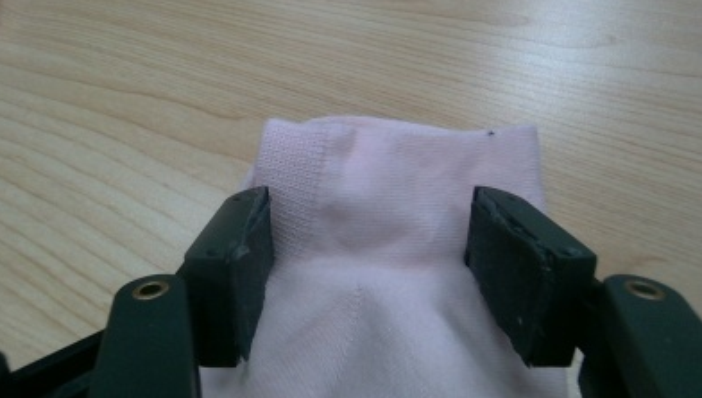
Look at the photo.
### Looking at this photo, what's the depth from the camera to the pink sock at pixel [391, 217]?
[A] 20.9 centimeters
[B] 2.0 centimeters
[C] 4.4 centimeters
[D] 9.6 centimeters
D

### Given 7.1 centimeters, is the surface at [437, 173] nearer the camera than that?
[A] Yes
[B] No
B

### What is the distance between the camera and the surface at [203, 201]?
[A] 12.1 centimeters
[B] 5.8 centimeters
A

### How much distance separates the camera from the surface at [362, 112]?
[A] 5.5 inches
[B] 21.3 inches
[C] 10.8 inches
A

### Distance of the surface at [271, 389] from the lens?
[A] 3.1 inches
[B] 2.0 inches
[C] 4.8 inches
A

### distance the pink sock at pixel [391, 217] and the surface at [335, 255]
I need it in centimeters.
1.6 centimeters

